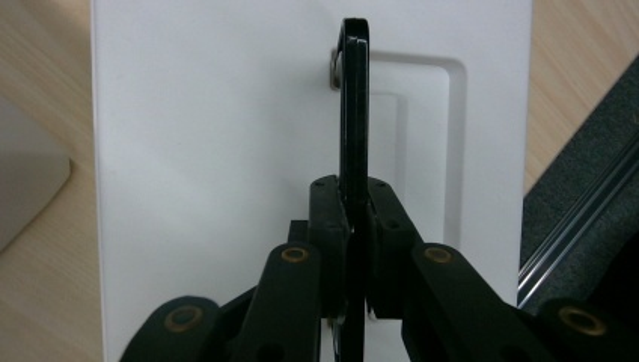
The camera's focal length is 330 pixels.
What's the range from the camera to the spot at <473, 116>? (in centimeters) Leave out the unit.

18.7

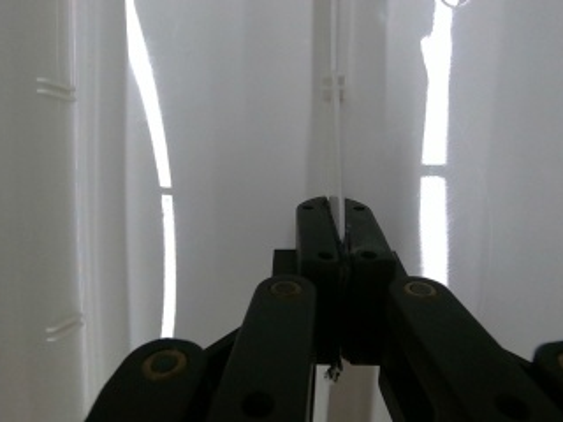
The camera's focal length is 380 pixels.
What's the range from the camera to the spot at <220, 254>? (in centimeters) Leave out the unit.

18.0

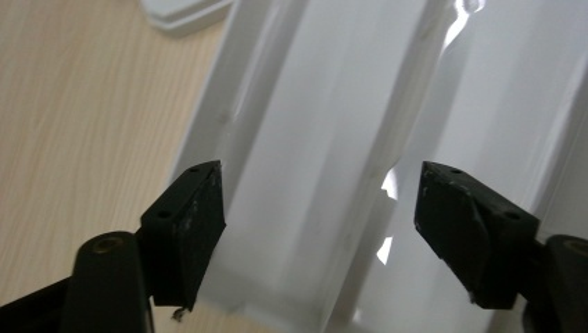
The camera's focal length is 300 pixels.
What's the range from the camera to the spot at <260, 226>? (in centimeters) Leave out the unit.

25.9

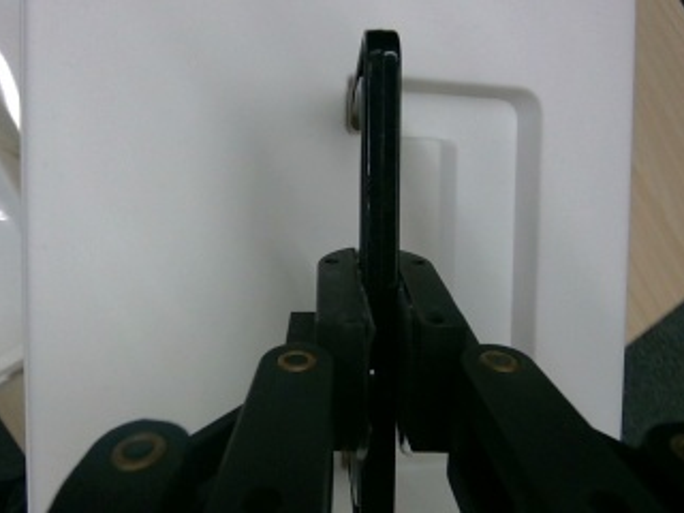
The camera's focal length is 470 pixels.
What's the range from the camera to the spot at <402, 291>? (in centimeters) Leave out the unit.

9.2

